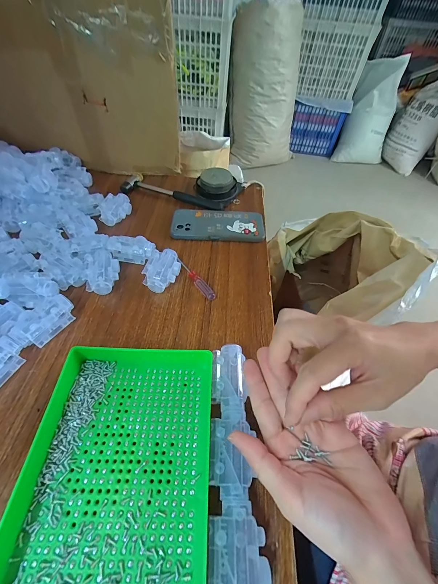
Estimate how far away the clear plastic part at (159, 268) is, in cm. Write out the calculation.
Edges: (175, 251), (149, 289)
True size parallel to the image plane ≈ 6.8 cm
Size in pixels = √((175 − 149)² + (289 − 251)²) = 46 px
Focal length ≈ 260 px
Depth = focal length × true size ÷ size in pixels = 260 × 6.8 ÷ 46 = 38.4 cm
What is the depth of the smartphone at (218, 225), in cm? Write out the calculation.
Edges: (171, 224), (264, 228)
True size parallel to the image plane ≈ 17.1 cm
Size in pixels = √((264 − 171)² + (228 − 224)²) = 93 px
Depth = focal length × true size ÷ size in pixels = 260 × 17.1 ÷ 93 = 47.8 cm
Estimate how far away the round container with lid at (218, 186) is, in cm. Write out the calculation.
Edges: (194, 186), (243, 186)
True size parallel to the image plane ≈ 9.9 cm
Size in pixels = 243 − 194 = 49 px
Depth = focal length × true size ÷ size in pixels = 260 × 9.9 ÷ 49 = 52.5 cm
